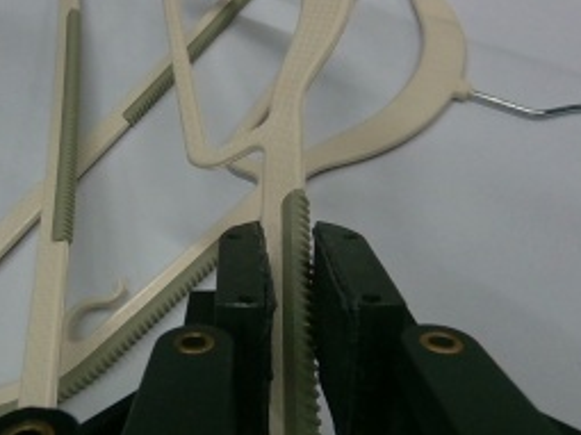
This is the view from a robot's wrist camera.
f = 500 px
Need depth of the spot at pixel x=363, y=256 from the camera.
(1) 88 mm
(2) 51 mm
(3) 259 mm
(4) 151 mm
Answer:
(1) 88 mm
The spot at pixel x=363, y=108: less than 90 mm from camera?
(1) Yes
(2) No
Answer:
(2) No
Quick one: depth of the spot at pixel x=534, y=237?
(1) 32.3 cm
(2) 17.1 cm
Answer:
(2) 17.1 cm
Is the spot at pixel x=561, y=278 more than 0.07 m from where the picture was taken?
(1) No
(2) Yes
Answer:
(2) Yes
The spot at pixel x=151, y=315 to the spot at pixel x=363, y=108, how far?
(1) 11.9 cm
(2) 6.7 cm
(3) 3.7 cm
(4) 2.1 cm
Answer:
(1) 11.9 cm
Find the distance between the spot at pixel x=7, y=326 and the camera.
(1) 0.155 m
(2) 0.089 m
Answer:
(1) 0.155 m
